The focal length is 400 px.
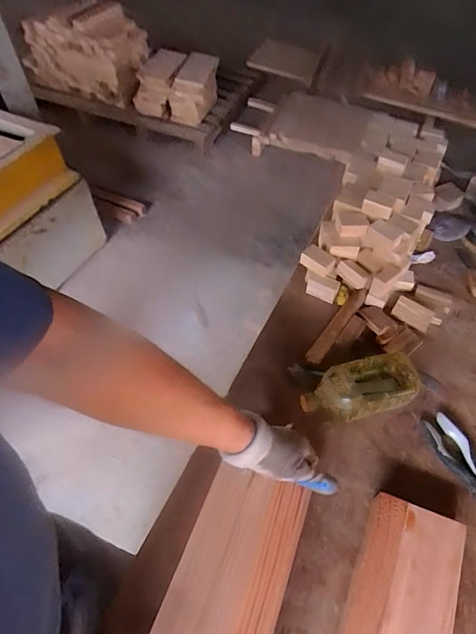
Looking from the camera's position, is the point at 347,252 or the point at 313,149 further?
the point at 313,149

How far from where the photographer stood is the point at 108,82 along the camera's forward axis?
2.64 m

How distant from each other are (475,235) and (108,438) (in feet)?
4.28

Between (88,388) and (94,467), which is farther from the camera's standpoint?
(94,467)

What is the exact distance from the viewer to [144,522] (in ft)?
4.03

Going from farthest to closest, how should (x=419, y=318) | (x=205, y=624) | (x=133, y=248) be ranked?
(x=133, y=248), (x=419, y=318), (x=205, y=624)

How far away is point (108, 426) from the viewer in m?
1.45

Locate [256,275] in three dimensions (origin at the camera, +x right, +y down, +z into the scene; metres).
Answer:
(0.110, -0.169, 2.005)

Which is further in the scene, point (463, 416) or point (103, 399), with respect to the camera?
point (463, 416)

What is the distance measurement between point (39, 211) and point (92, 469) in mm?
1020

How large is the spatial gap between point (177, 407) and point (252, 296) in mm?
1584

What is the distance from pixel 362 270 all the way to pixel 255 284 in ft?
3.77

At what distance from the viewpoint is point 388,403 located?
63.3 cm

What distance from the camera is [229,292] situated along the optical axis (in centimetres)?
203.1

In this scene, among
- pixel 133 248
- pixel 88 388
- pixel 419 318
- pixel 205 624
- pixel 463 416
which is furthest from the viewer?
pixel 133 248

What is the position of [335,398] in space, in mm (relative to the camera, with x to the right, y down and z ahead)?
(163, 139, 631)

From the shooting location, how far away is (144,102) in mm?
2593

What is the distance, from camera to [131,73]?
257.8cm

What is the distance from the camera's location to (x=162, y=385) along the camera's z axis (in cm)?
40.7

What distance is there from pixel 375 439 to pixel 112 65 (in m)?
2.63

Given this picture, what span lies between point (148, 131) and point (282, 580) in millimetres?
2623

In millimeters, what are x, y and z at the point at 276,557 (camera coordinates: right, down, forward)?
(49, 316, 473)

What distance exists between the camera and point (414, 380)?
660 mm
